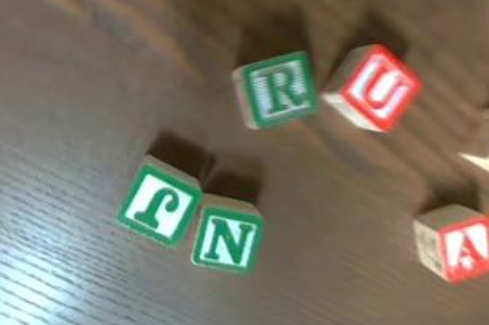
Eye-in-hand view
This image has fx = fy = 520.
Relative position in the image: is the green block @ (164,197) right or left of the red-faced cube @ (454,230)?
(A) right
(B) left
(B)
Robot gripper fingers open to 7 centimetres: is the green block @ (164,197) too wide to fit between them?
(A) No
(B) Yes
(A)
